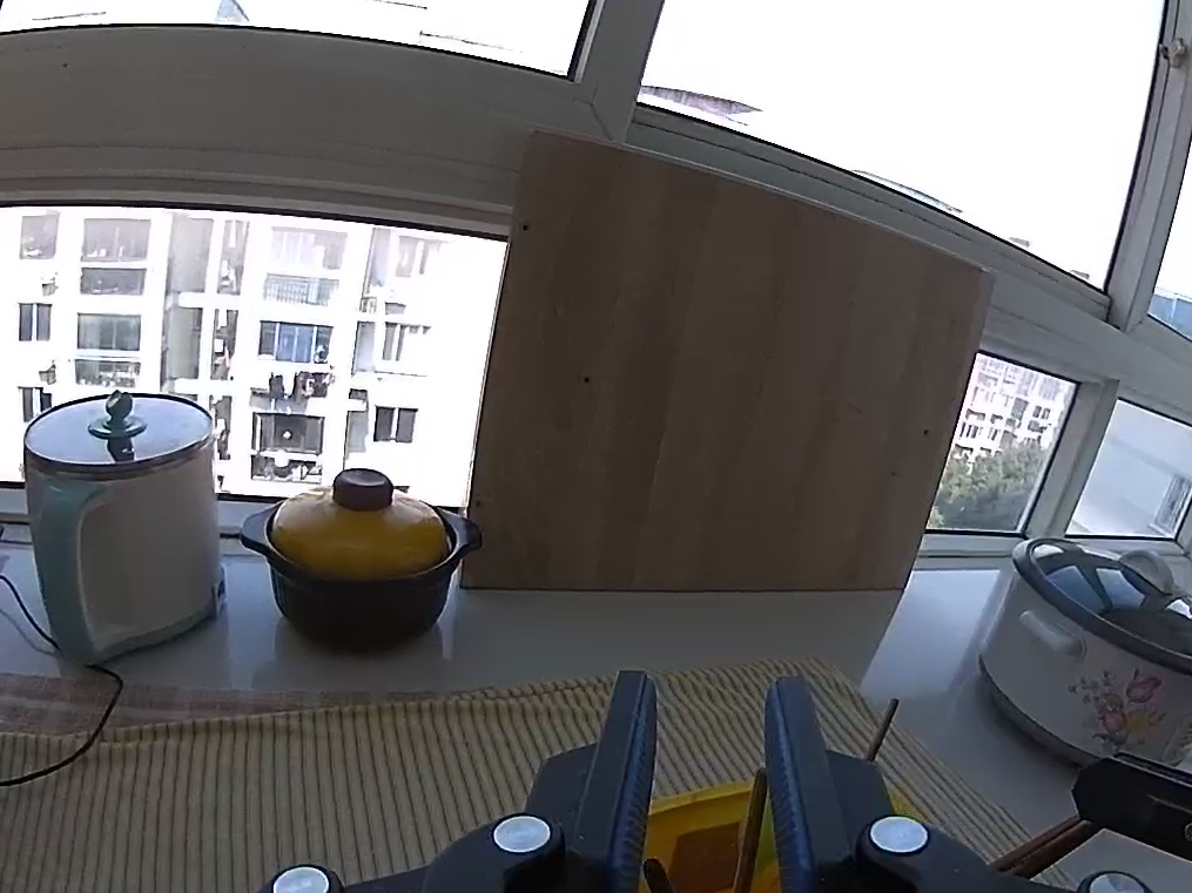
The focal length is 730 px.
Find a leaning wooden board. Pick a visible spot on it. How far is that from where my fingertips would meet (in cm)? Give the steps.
Where the fingertips would meet: pixel (703, 703), depth: about 13.1 cm
Leaning wooden board: pixel (715, 406), depth: about 69.0 cm
Ahead = object depth - fingertip depth = 69.0 - 13.1 = 55.9 cm
Right of the fingertips: about 1.1 cm
Down from the fingertips: about -13.8 cm
Total distance = sqrt(ahead^2 + right^2 + down^2) = sqrt(55.9^2 + 1.1^2 + (-13.8)^2) = 57.6 cm
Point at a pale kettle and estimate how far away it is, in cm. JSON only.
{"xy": [115, 536], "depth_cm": 36.5}
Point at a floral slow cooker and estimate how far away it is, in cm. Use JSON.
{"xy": [1113, 654], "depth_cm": 54.3}
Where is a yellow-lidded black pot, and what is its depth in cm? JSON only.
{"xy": [363, 559], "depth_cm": 48.6}
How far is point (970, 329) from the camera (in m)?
0.799
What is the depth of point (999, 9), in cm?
74.4
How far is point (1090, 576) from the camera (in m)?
0.645
